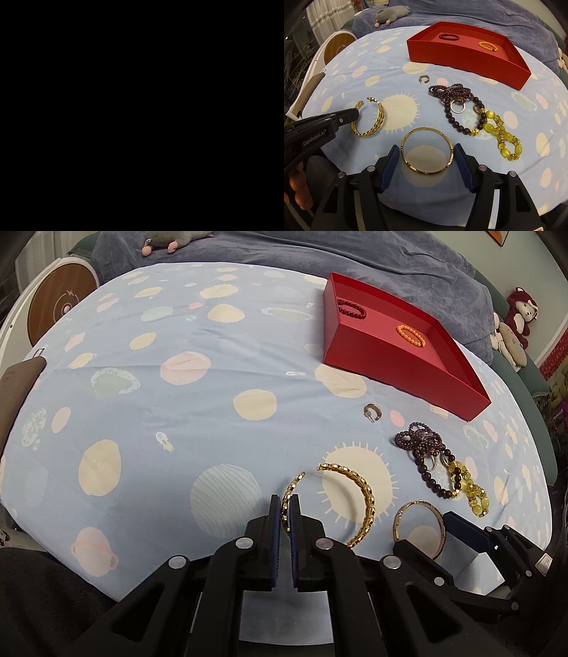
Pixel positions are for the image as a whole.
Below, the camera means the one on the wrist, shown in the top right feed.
Query: Who's closer to the camera, pixel (x=374, y=167) or the red tray at (x=461, y=59)?
Result: Pixel (x=374, y=167)
Query: Next, the distance between pixel (x=433, y=199) and the red tray at (x=461, y=59). Use centimetres.
Result: Approx. 21.1 cm
Query: how far away is pixel (x=399, y=61) from the camera in this shot
Use centimetres.
Result: Approx. 21.8 cm
Query: What's the depth to pixel (x=390, y=86)? Use centimetres.
Result: Approx. 17.9 cm
